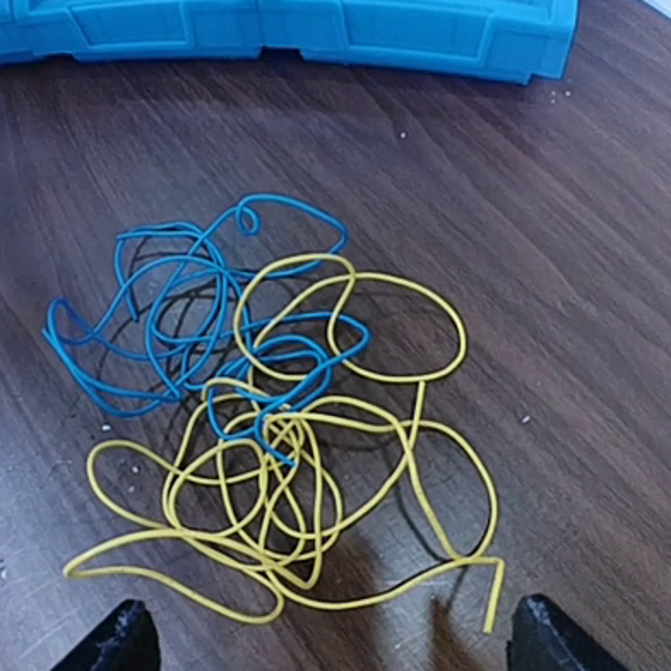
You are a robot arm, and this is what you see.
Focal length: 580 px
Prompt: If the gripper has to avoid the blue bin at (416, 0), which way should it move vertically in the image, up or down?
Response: down

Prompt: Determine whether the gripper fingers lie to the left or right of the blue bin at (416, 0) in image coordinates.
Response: left

